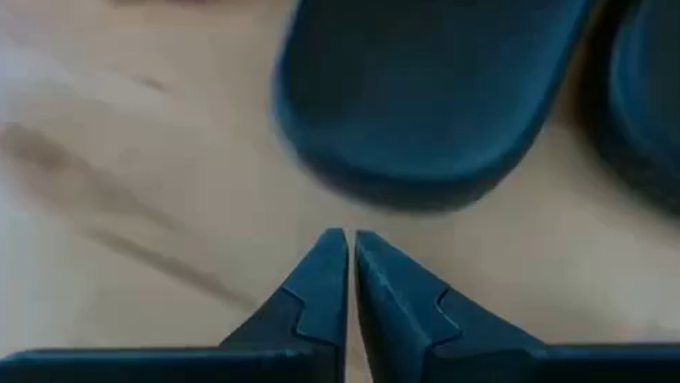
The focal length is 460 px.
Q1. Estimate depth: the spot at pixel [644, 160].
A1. The camera is 12.2 centimetres from the spot at pixel [644, 160].

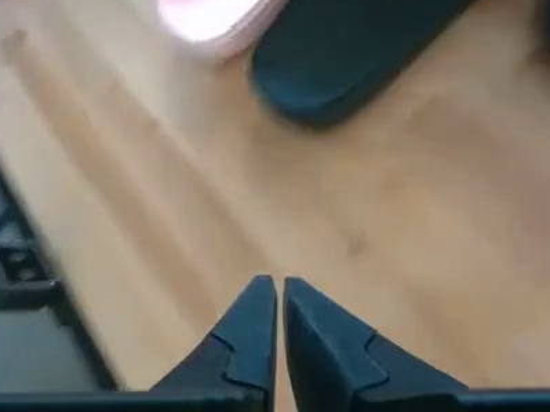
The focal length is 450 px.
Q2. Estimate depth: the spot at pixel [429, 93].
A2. The camera is 25.6 centimetres from the spot at pixel [429, 93].

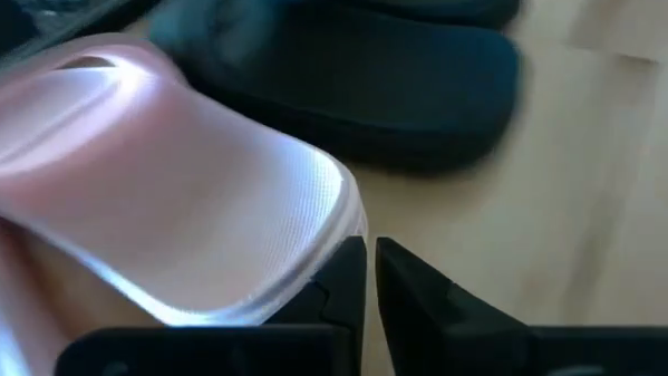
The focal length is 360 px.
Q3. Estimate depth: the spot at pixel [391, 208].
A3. The camera is 15.9 centimetres from the spot at pixel [391, 208].

